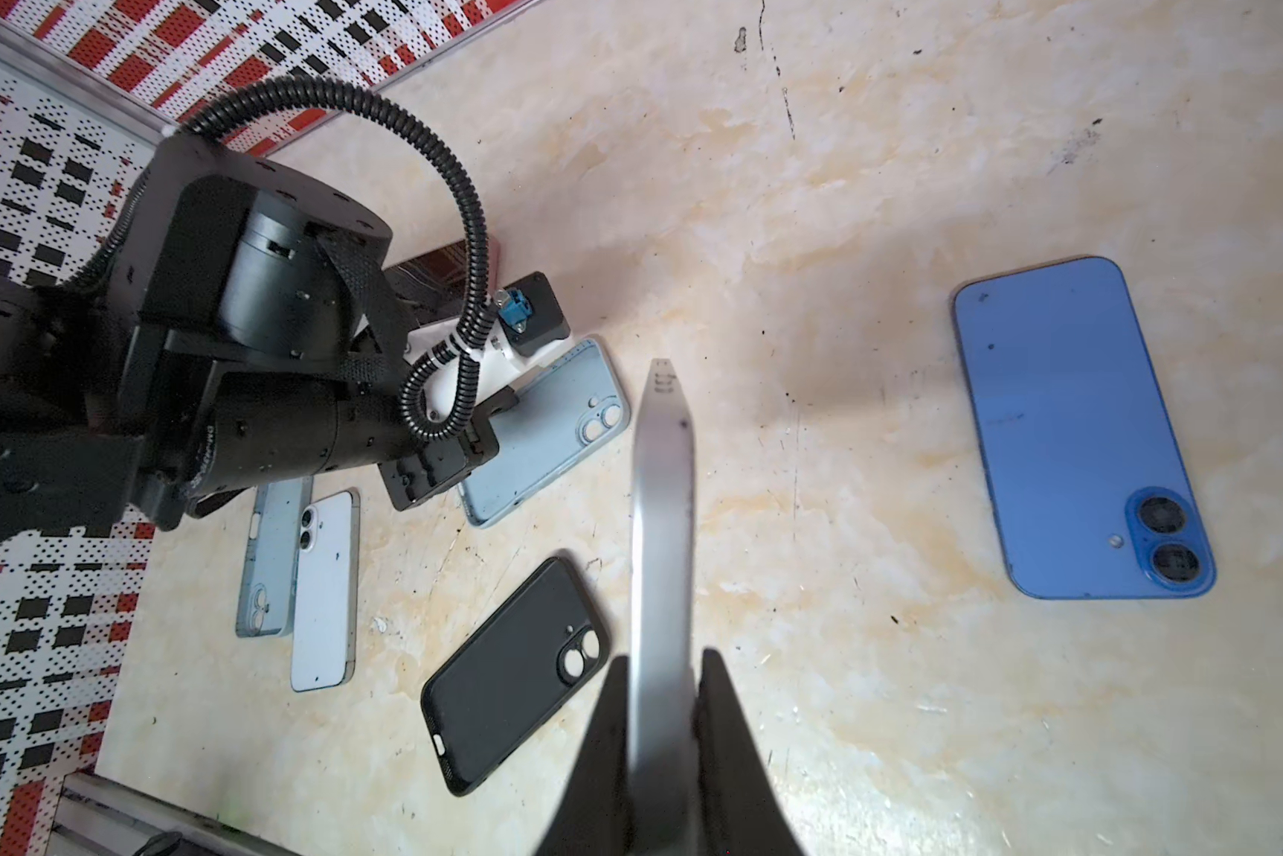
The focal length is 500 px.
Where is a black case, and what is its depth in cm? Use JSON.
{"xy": [510, 671], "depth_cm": 33.3}
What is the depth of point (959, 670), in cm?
23.2
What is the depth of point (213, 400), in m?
0.185
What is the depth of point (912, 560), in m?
0.250
